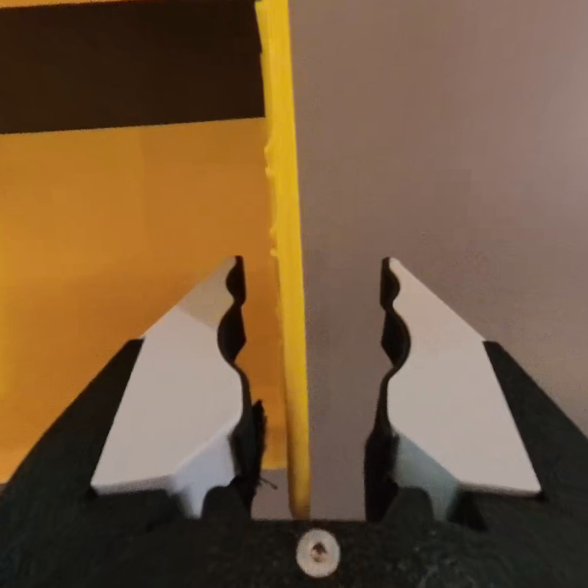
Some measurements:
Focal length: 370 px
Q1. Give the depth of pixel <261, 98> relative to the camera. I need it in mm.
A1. 157 mm.

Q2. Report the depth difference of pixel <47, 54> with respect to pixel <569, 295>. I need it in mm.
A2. -45 mm.

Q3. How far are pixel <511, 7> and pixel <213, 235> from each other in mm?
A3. 182 mm.

